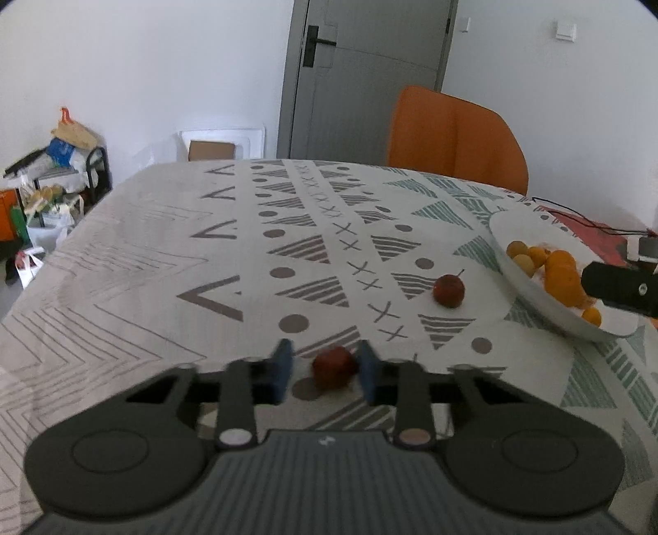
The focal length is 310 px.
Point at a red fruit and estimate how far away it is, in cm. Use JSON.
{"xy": [334, 367], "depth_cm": 14.7}
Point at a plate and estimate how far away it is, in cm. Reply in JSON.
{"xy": [514, 231], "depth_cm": 30.3}
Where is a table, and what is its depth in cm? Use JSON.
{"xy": [136, 247], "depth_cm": 22.6}
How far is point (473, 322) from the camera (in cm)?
21.3
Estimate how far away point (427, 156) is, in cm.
69.6
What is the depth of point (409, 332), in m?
0.20
